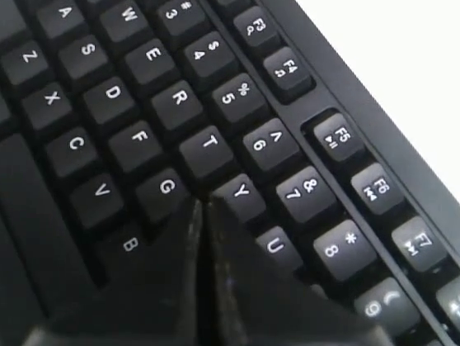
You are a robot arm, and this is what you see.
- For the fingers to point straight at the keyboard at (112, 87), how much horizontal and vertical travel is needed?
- Left 0.031m / up 0.040m
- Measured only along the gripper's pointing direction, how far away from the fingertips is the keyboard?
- Roughly 0.037m
